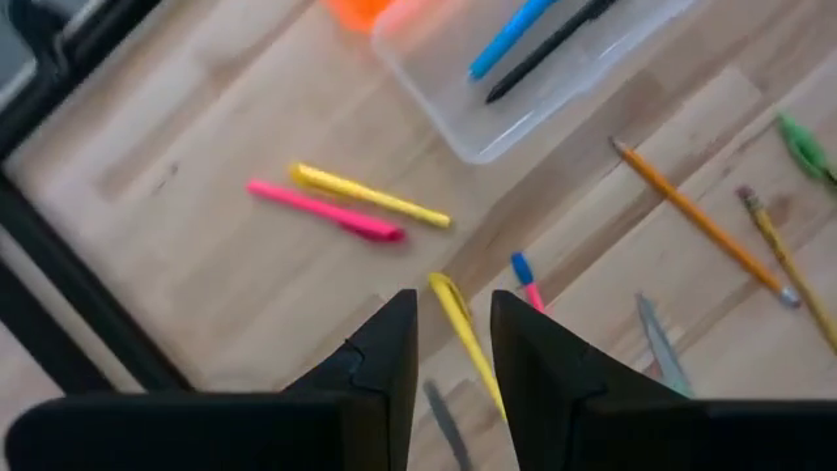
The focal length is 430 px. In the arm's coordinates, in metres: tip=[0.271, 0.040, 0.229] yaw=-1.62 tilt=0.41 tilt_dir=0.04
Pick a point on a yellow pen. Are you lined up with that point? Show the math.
Yellow pen: pixel (464, 332)
Going straight down, the gripper lands at: (447, 279)
Offset right in the image ≈ 0.013 m
Offset up in the image ≈ -0.041 m
Image right, in the arm's axes = (cos(yaw), sin(yaw)) = (cos(-1.62), sin(-1.62)) = (-0.049, -0.999)
Image up, in the arm's axes = (-sin(yaw), cos(yaw)) = (0.999, -0.049)
Move = offset right × image right + offset up × image up = 0.013 × (-0.049, -0.999) + (-0.041) × (0.999, -0.049) = (-0.042, -0.011) m
Goal = tip + move = (0.271, 0.040) + (-0.042, -0.011) = (0.229, 0.029) m
Distance to move = √((-0.042)² + (-0.011)²) = 0.043 m
Lined up (within 0.02 m)? 0.043 ≥ 0.02, so no
